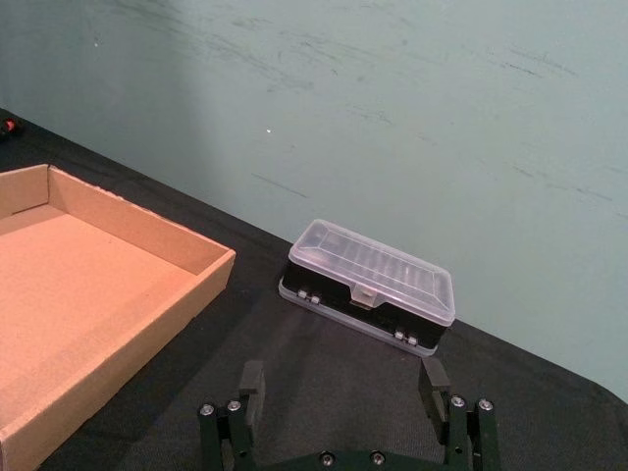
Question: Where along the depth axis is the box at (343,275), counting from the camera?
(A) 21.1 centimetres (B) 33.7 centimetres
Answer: (B) 33.7 centimetres

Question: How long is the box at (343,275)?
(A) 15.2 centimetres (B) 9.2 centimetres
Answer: (A) 15.2 centimetres

